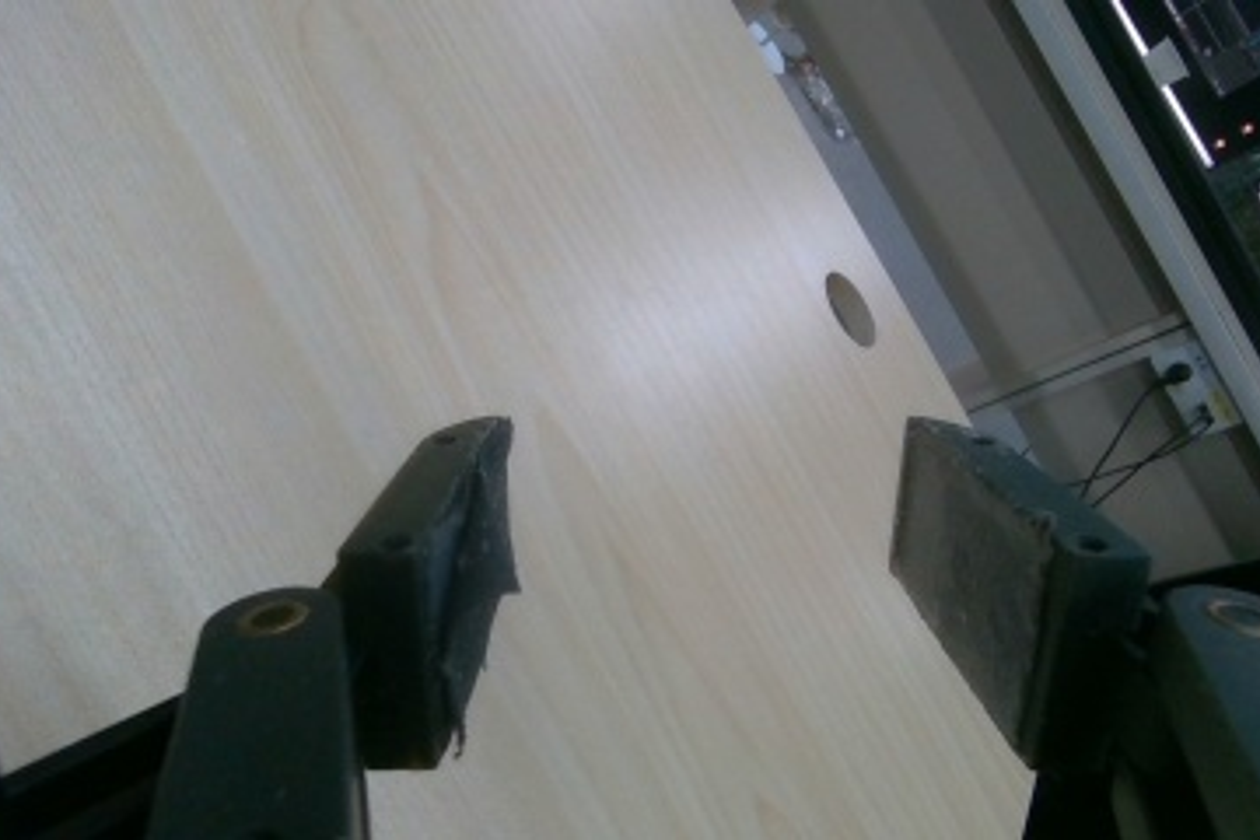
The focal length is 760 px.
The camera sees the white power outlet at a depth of 967 millimeters.
